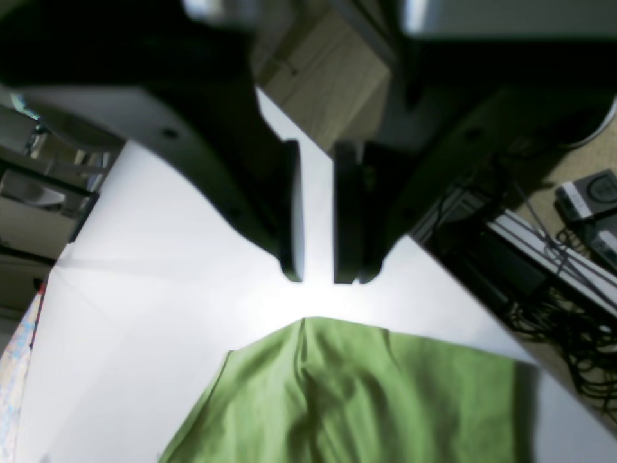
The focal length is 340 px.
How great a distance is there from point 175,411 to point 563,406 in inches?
11.42

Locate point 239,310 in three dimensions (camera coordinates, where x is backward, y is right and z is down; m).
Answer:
(-0.290, -0.058, 0.066)

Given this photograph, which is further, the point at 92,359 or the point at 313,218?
the point at 92,359

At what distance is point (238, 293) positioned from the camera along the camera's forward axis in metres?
0.30

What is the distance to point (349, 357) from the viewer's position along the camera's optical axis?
18.0cm

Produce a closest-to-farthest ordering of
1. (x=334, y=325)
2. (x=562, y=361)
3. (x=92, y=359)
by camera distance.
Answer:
(x=334, y=325) → (x=92, y=359) → (x=562, y=361)

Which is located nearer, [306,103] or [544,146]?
[544,146]

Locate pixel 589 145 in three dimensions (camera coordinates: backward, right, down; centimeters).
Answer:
(-79.3, 65.5, -20.0)

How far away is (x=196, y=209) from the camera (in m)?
0.43

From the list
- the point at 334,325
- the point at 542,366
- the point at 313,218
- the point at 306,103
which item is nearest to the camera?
the point at 542,366

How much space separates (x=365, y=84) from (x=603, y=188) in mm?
1001

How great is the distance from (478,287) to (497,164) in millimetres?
338

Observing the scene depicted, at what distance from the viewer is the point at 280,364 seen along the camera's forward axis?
0.672ft

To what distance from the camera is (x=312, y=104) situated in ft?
5.63

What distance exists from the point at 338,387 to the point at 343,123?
4.670 feet

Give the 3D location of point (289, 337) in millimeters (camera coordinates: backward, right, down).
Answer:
(-215, -12, 66)

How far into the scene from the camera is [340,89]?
1.59m

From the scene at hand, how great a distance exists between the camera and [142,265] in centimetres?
49.5

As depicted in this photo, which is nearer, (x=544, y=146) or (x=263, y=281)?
(x=263, y=281)

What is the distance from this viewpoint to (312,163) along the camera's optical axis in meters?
0.29

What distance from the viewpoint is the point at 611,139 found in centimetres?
76.5

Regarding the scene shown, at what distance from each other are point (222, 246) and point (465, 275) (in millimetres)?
720

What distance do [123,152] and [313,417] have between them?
2.924 feet
